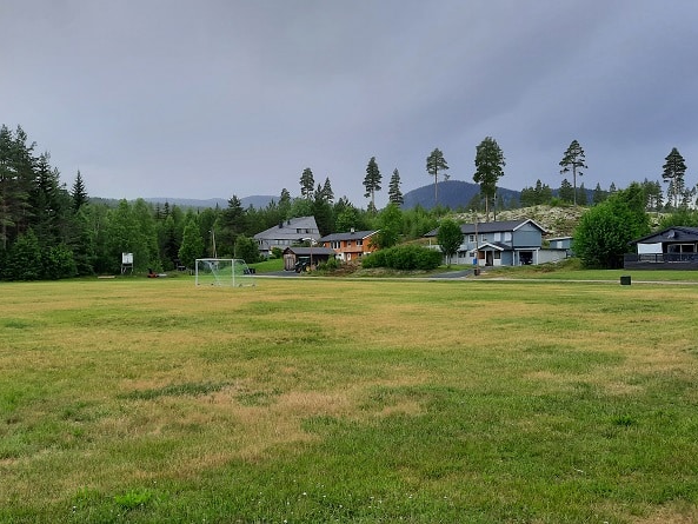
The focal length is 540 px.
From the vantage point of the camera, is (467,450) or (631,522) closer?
(631,522)

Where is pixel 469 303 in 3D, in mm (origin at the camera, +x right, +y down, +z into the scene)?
(5605, 1946, 25919)

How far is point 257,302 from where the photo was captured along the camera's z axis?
27677mm

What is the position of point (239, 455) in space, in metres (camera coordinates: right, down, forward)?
(-1.18, 2.07, 5.75)

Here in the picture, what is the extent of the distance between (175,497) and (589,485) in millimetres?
3677

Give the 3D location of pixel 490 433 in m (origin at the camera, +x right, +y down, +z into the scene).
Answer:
(1.66, 2.04, 6.53)

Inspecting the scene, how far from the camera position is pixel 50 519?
13.7ft

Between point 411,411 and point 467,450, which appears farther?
point 411,411

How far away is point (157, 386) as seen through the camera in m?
9.08

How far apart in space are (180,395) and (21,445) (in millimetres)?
2749

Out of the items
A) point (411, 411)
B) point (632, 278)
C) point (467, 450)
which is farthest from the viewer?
point (632, 278)

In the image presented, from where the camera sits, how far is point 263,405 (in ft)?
25.9

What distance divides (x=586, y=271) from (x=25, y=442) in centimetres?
6348

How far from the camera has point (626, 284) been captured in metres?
39.0

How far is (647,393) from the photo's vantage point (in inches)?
339

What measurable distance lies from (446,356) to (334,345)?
3001 mm

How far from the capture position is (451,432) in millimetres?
6573

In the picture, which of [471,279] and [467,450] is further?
[471,279]

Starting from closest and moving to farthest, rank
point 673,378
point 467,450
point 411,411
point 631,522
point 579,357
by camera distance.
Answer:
point 631,522 → point 467,450 → point 411,411 → point 673,378 → point 579,357

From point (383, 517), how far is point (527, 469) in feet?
6.02

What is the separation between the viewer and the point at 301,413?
7.40 metres

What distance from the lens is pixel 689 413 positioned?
749 centimetres

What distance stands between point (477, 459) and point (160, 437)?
11.9 feet
